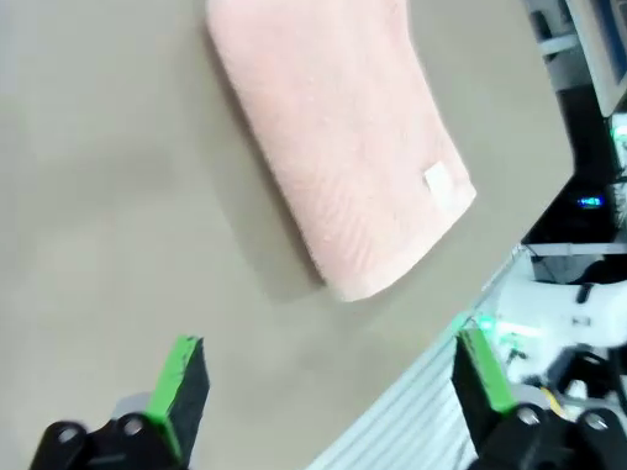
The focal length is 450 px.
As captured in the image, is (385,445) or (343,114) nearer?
(343,114)

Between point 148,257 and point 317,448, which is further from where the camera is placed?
point 317,448

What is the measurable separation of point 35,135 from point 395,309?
354mm

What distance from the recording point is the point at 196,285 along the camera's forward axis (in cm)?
31.6

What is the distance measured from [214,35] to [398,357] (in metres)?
0.343

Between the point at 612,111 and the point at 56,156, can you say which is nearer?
the point at 56,156

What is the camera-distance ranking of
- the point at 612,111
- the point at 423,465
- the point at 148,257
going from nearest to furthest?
the point at 148,257 < the point at 423,465 < the point at 612,111

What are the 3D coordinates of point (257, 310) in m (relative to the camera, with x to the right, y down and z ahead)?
(-0.044, 0.059, 0.345)

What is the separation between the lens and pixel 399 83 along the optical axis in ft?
1.231

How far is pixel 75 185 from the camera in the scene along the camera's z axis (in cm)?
26.6

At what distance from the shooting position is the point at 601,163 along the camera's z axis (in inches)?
58.09

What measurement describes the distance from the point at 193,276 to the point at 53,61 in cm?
18.4

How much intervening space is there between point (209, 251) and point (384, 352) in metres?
0.207

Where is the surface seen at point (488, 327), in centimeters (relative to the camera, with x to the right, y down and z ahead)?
(32.4, 17.5, 78.1)

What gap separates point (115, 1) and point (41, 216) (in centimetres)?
16.6

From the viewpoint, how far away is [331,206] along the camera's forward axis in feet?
1.083

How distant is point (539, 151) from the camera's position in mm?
669

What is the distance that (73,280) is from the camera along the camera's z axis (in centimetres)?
26.2

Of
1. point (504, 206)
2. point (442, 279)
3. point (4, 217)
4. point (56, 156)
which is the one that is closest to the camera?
point (4, 217)

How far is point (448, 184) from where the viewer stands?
1.315 ft

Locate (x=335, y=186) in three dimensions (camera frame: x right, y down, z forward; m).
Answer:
(0.016, -0.036, 0.330)

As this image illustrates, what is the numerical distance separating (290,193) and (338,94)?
8.5 centimetres

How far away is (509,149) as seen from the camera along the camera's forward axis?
59.9 centimetres
